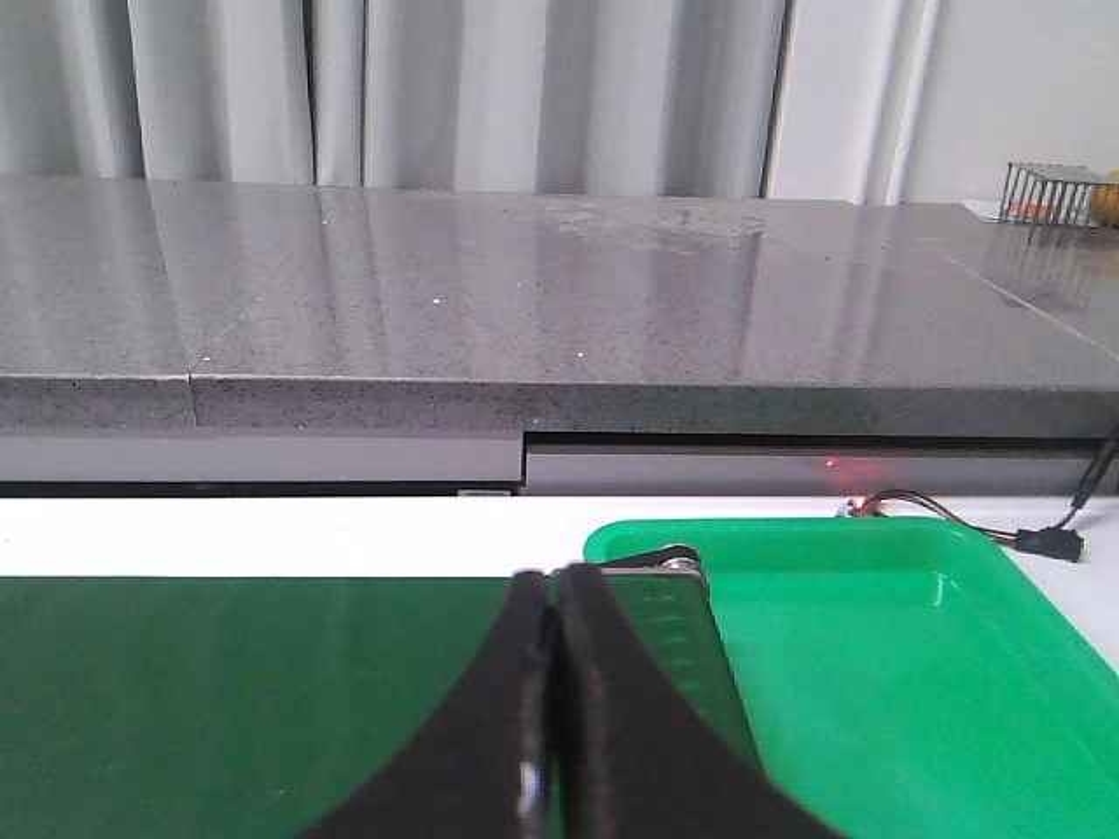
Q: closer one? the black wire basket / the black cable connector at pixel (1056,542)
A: The black cable connector.
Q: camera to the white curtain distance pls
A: 1109mm.
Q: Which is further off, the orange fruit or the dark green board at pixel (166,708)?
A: The orange fruit.
